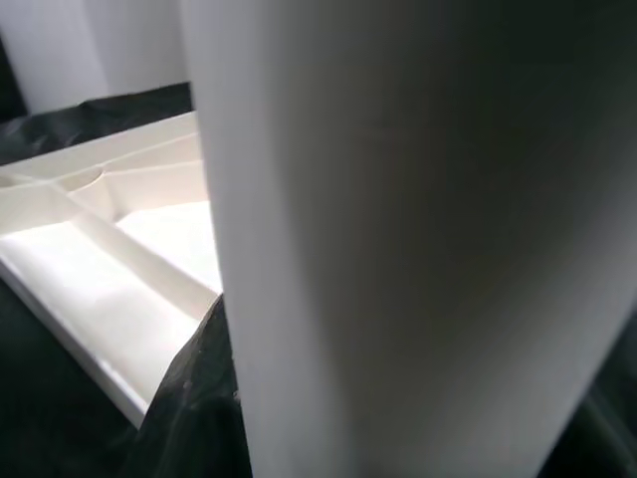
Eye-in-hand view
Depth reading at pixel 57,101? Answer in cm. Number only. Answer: 82.3
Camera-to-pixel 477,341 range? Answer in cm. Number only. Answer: 5.1
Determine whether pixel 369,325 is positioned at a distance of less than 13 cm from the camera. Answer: yes
